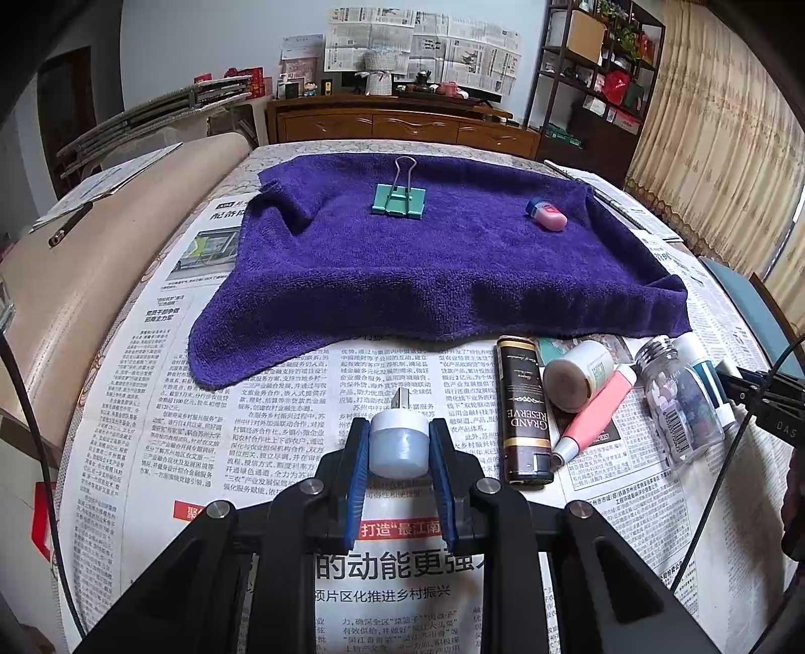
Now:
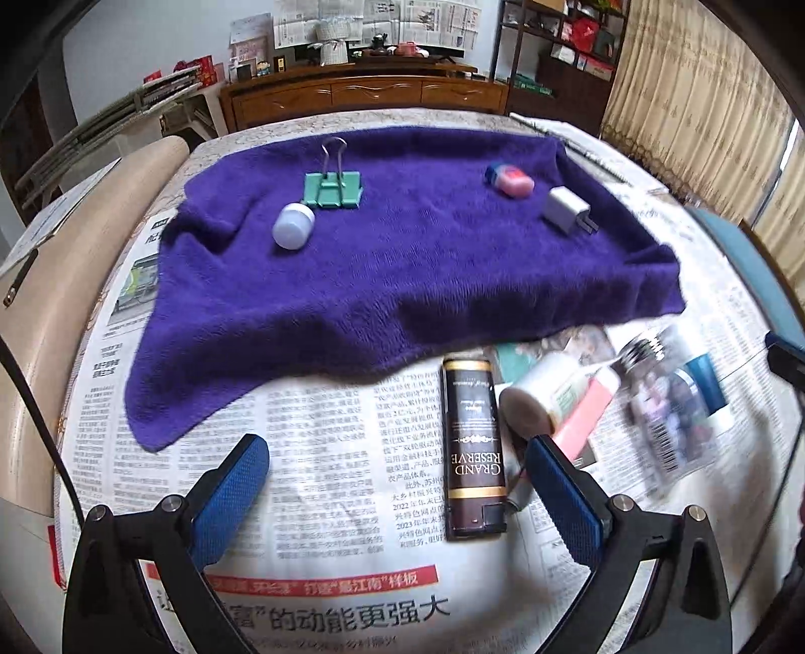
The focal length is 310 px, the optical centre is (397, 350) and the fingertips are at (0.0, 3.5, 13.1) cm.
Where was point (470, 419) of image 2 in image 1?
[522, 384]
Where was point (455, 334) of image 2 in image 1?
[508, 320]
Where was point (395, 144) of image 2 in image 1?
[451, 172]
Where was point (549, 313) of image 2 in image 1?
[581, 315]
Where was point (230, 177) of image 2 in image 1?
[305, 174]
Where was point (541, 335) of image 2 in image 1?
[573, 334]
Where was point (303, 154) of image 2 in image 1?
[370, 167]
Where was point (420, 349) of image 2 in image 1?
[480, 328]
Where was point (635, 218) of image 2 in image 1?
[651, 255]
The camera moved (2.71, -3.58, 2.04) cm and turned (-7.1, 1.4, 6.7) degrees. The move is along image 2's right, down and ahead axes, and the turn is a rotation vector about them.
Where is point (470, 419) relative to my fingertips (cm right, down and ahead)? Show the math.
Match in image 1: (522, 384)
Lens distortion: small
Corrected for the turn = (522, 384) rotated by (7.1, -1.4, -6.7) degrees = (514, 331)
Shift in y = 331 - 419 = -88 px
Pixels from centre = 331 - 350 = -19 px
Depth = (focal length × move down - pixels from centre × move ahead) / shift = (310 × (-3.58) - (-19) × 2.04) / (-88) = (-1109.8 - (-38.76)) / (-88) = -1071.04 / (-88) = 12.2 cm
Right of the camera ≈ 3.0 cm
Down from the camera ≈ 2.8 cm
Offset = (right, down, depth) - fingertips = (3.0, 2.8, 12.2) - (0.0, 3.5, 13.1) = (3.0, -0.7, -0.9) cm
Between the fingers? maybe
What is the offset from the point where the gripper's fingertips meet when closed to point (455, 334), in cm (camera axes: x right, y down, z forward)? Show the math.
Match in image 1: (508, 320)
Lens distortion: small
Corrected for the turn = (508, 320) rotated by (7.1, -1.4, -6.7) degrees = (495, 268)
Shift in y = 268 - 334 = -66 px
Pixels from centre = 268 - 350 = -82 px
Depth = (focal length × move down - pixels from centre × move ahead) / shift = (310 × (-3.58) - (-82) × 2.04) / (-66) = (-1109.8 - (-167.28)) / (-66) = -942.52 / (-66) = 14.3 cm
Right of the camera = (x - centre x) × depth / focal length = (455 - 397) × 14.3 / 310 = 2.7 cm
Down from the camera = (y - centre y) × depth / focal length = (334 - 350) × 14.3 / 310 = -0.7 cm
Offset = (right, down, depth) - fingertips = (2.7, -0.7, 14.3) - (0.0, 3.5, 13.1) = (2.7, -4.2, 1.2) cm
Between the fingers? no
